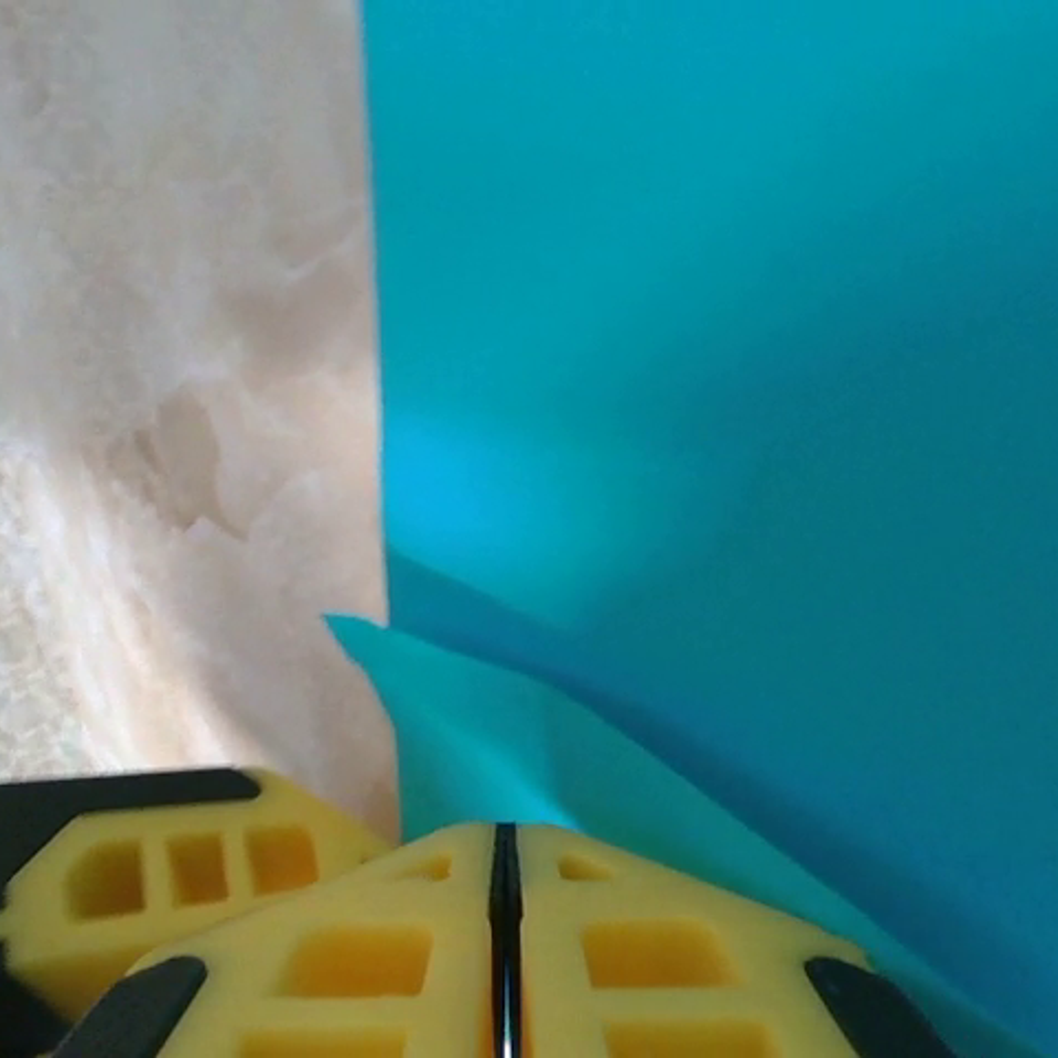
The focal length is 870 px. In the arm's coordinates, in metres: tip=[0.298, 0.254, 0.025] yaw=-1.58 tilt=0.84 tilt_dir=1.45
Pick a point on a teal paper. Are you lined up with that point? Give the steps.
Teal paper: at (796, 314)
Spot straight below the gripper: (582, 819)
Error right in the picture ≈ 0.017 m
Error up in the picture ≈ 0.058 m
Picture right, in the arm's axes = (cos(yaw), sin(yaw)) = (cos(-1.58), sin(-1.58)) = (-0.009, -1.000)
Picture up, in the arm's axes = (-sin(yaw), cos(yaw)) = (1.000, -0.009)
Move = error right * picture right + error up * picture up = 0.017 * (-0.009, -1.000) + 0.058 * (1.000, -0.009) = (0.058, -0.018) m
New position = tip + move = (0.298, 0.254) + (0.058, -0.018) = (0.356, 0.236) m
Distance to move = sqrt(0.058^2 + (-0.018)^2) = 0.061 m
Lined up (within 0.02 m)? 0.061 >= 0.02, so no
